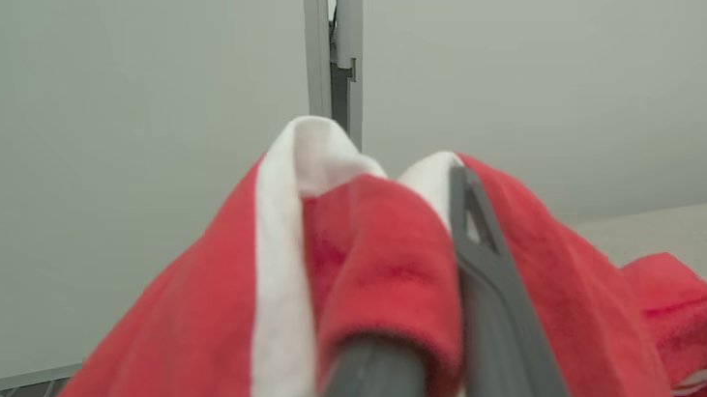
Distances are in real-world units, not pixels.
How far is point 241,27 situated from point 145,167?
21.9cm

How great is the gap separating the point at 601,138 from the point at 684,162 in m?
0.25

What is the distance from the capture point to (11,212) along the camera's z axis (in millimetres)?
657

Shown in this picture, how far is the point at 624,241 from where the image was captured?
0.45 meters

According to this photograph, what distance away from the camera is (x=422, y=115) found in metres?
0.72

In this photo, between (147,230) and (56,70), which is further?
(147,230)

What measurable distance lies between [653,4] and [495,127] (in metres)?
0.36

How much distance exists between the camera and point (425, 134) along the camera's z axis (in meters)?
0.73

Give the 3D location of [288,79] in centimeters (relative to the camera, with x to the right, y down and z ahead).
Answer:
(-8.6, -16.1, 65.6)

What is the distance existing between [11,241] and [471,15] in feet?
2.20

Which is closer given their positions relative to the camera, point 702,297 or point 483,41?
point 702,297

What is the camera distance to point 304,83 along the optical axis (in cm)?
66.3

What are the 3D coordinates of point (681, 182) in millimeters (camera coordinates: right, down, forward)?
(698, -30, 903)

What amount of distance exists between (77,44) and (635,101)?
856mm

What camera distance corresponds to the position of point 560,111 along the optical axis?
0.77 metres

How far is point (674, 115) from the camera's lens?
0.82 m

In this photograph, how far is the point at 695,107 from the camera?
0.83 metres

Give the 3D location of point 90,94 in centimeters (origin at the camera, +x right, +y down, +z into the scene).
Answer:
(-30.8, -12.6, 61.8)

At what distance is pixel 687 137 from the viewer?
85.5 cm

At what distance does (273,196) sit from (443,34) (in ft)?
2.07

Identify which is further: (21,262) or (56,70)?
(21,262)

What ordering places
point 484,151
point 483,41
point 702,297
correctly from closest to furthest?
1. point 702,297
2. point 483,41
3. point 484,151

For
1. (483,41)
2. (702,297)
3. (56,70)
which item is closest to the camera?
(702,297)
